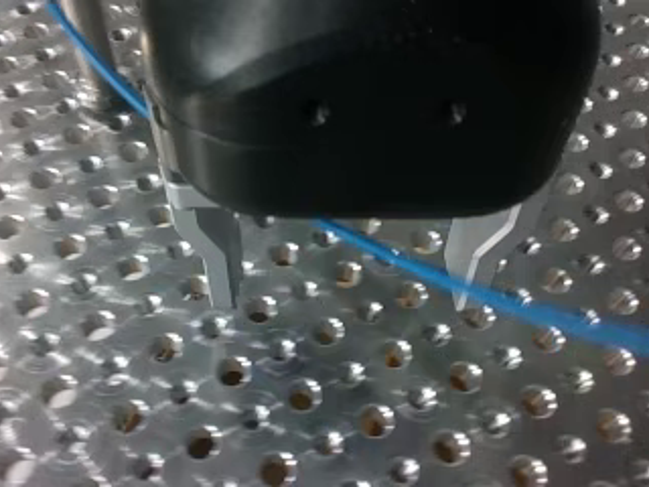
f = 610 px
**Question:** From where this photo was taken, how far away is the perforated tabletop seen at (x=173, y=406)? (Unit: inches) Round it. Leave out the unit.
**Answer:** 6

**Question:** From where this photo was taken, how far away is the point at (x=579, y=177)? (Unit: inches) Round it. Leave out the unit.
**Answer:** 8

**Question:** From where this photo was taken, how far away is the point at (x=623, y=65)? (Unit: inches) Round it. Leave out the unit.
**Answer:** 10

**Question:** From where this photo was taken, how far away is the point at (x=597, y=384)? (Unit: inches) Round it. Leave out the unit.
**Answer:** 7

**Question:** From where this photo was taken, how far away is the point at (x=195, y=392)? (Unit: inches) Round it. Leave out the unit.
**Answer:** 6

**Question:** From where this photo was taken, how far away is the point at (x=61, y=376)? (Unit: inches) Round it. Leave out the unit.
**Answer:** 6

